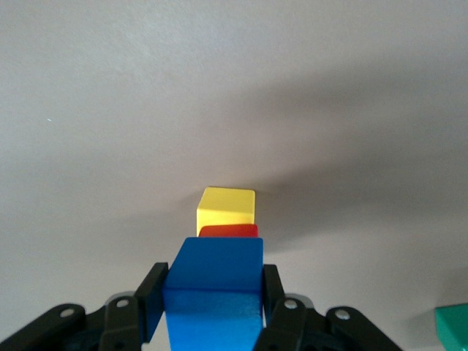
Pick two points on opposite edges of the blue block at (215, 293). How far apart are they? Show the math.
Real size: about 4.8 cm
Edges: (162, 293), (262, 293)
Size in the image = 262 - 162 = 100 px
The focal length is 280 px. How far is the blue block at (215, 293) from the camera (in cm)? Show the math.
Depth = focal length * real size / size in the image = 280 * 4.8 / 100 = 13.4 cm
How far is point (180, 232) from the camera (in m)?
0.307
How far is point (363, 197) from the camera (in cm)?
27.7
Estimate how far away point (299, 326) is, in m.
0.102
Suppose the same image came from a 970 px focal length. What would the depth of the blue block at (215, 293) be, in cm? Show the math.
Depth = focal length * real size / size in the image = 970 * 4.8 / 100 = 46.6 cm
